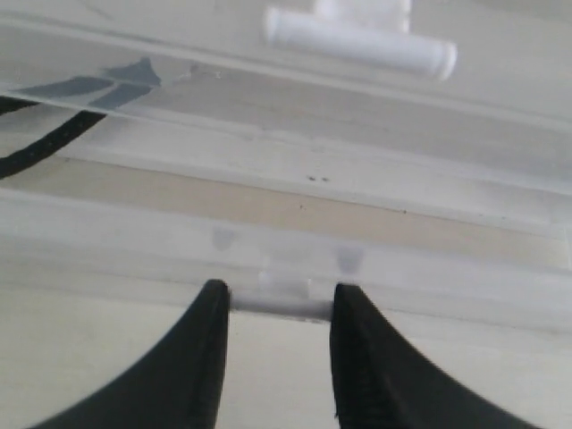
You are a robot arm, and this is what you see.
Can you estimate how far point (329, 225) is from point (155, 149), in inches? No need to be exact. Tell me briefly. Around 3 inches, point to point.
Can you estimate how far point (141, 313) is from point (264, 415), in inches? No need to be exact. Tell me briefly. Around 2 inches, point to point.
Can you estimate how far point (249, 346) is from point (446, 333), in inches? No need to be exact. Tell me briefly. Around 3 inches, point to point.
More than 12 inches between the camera and point (141, 313)? Return a boolean. false
please estimate depth for point (323, 229)
In inches, please. No need to be exact. Tell me briefly. 7 inches, roughly.
Tell me the distance from the camera to point (329, 225). In inches, please. No need to be exact. Tell me briefly. 7 inches or so.
Where along the depth axis is point (264, 415), counting from the camera, in inches? No need to be exact. Tell me briefly. 6 inches or so.
